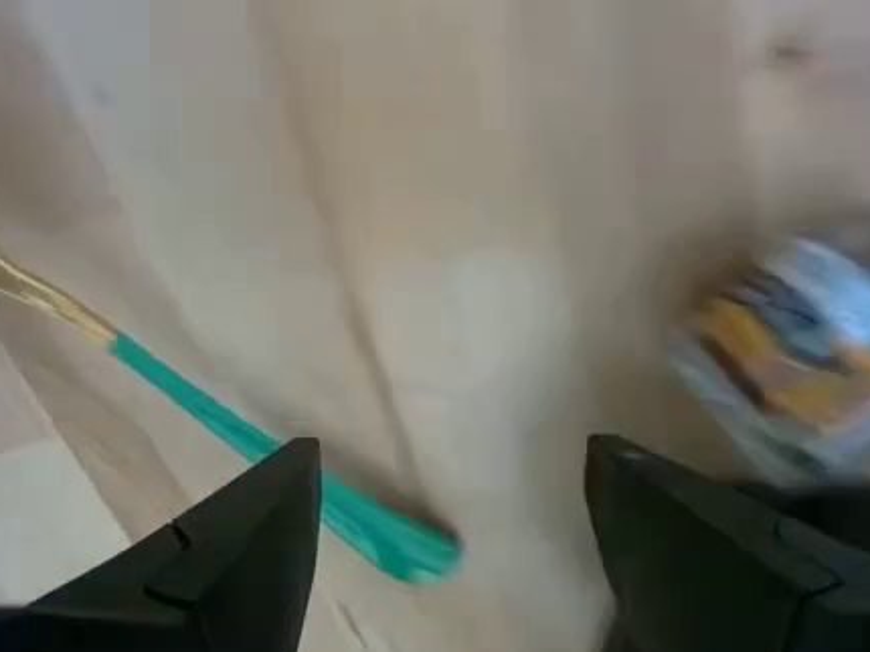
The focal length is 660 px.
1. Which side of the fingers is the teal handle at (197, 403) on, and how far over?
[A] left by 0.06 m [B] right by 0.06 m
A
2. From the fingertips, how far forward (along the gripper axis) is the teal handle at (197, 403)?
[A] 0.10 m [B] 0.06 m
B
